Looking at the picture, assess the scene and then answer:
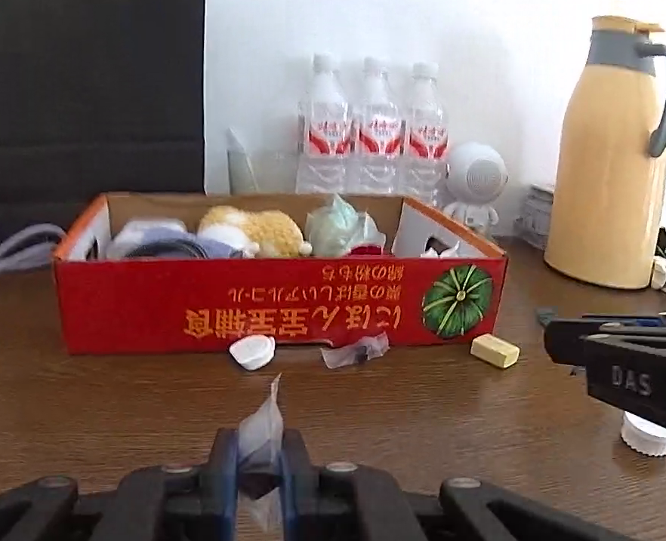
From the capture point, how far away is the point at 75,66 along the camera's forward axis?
510 millimetres

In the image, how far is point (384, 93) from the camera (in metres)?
0.665

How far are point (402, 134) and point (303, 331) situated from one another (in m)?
0.366

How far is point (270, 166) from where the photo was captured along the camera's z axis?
664 mm

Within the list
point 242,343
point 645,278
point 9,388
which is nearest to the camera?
point 9,388

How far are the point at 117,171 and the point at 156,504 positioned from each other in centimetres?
52.5

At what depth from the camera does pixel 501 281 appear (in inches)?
16.55

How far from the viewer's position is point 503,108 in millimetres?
740

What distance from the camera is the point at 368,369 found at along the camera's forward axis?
0.381m

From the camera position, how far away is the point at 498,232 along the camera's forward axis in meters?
0.789

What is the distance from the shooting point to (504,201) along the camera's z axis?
30.79 inches

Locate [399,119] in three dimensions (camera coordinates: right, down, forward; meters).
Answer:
(0.084, -0.183, 0.668)

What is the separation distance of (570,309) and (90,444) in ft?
1.470

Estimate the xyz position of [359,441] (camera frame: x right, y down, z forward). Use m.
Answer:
(0.016, 0.093, 0.299)

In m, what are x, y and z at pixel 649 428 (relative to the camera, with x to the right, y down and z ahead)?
(0.195, 0.091, 0.294)

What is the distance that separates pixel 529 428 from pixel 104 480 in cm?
24.4

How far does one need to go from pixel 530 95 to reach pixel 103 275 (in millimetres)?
640

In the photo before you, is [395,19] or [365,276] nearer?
[365,276]

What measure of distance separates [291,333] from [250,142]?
0.360 meters

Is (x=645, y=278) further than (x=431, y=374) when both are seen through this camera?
Yes

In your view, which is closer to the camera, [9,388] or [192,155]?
[9,388]

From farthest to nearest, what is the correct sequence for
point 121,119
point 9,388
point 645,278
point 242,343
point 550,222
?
point 550,222
point 645,278
point 121,119
point 242,343
point 9,388

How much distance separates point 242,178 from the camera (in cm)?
65.0
